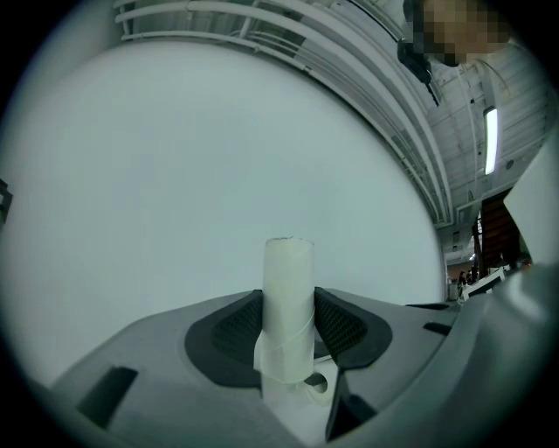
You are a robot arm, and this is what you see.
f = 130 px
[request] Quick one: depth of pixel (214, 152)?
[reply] Approx. 28.0 cm
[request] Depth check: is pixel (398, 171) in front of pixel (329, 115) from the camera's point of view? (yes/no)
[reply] No
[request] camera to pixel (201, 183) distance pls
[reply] Approx. 24.8 cm
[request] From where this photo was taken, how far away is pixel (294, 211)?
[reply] Approx. 32.2 cm
